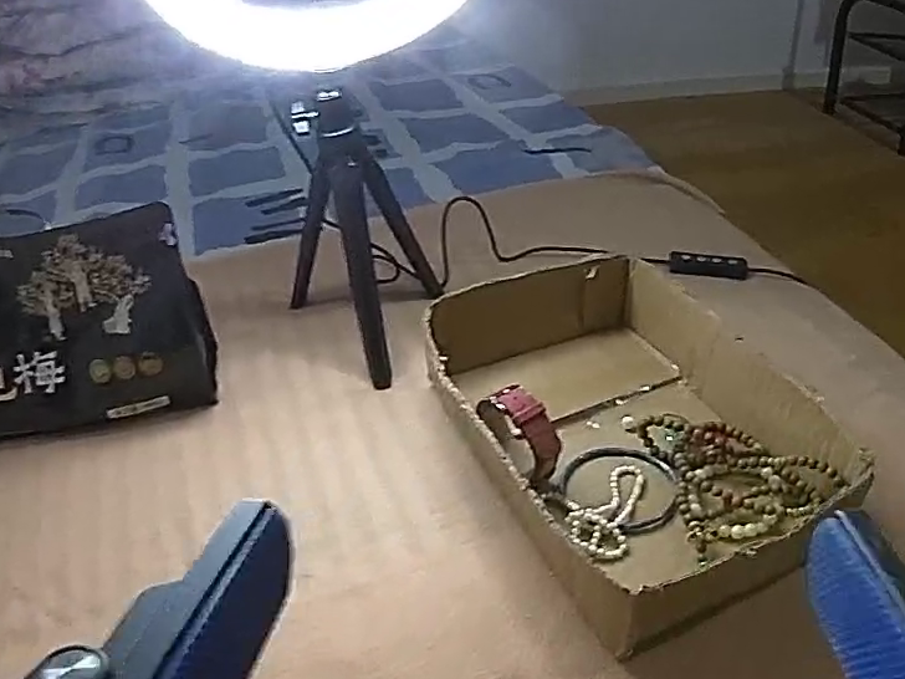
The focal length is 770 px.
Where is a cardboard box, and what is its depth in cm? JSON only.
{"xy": [606, 341], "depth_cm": 56.0}
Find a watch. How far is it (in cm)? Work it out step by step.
Position in the image: (510, 408)
Edges: (497, 392), (554, 469)
Apparent size = √((554 - 497)² + (469 - 392)²) = 96 px
Physical size ≈ 5.3 cm
Distance = focal length · physical size / apparent size = 770 · 5.3 / 96 = 42.5 cm
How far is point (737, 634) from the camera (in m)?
0.360
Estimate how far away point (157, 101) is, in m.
1.094
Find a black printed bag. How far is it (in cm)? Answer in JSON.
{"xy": [81, 325], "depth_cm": 44.4}
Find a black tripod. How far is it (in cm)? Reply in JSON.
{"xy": [351, 178], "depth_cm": 50.3}
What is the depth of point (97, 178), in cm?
85.3
